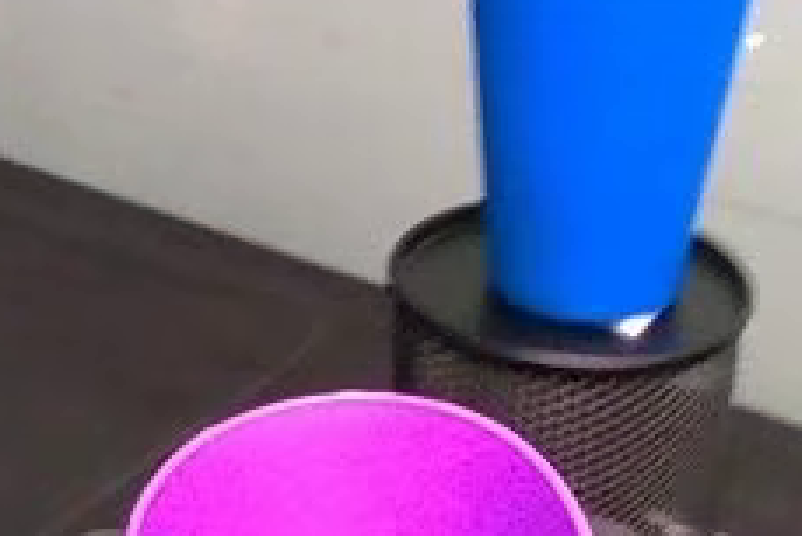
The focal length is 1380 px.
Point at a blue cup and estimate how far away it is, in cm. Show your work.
Location: (611, 15)
Edges: (481, 119), (719, 119)
Size in pixels = 719 - 481 = 238 px
Actual size: about 5.0 cm
Depth = focal length * actual size / size in pixels = 1380 * 5.0 / 238 = 29.0 cm
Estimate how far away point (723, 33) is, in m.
0.28
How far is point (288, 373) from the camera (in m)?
0.47
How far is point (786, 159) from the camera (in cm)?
69.6
